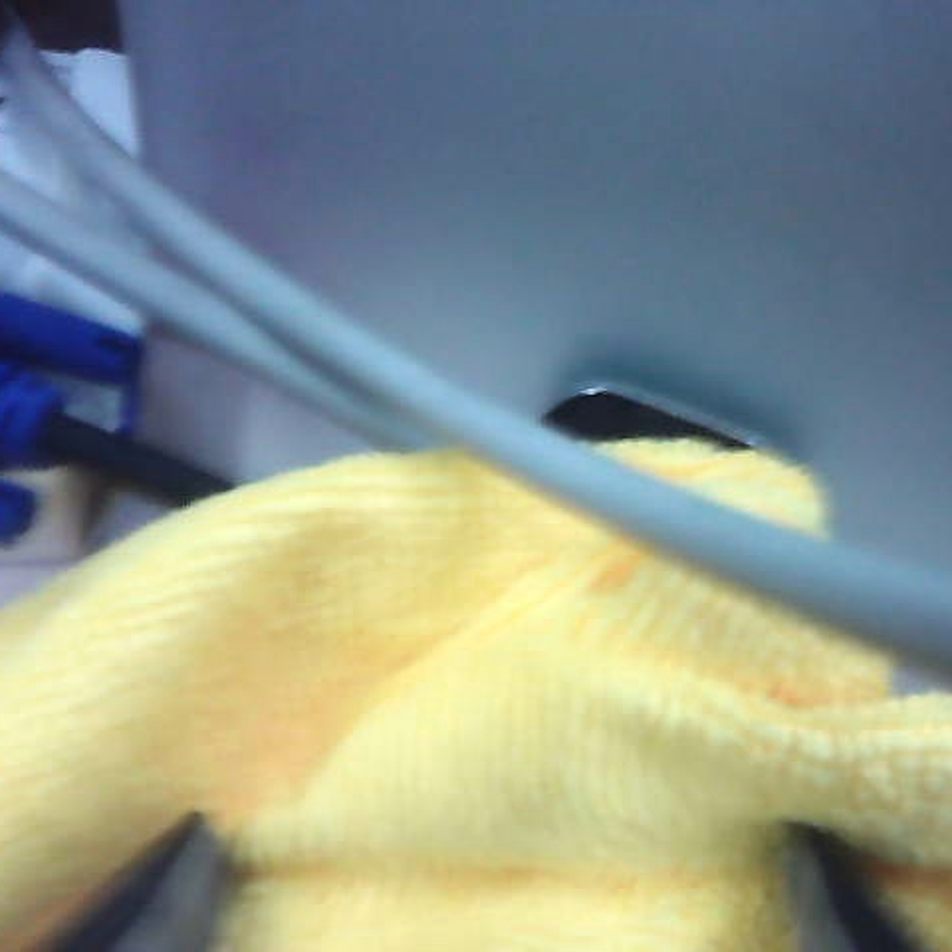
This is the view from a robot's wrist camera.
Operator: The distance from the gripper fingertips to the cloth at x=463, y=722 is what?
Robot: 0.012 m
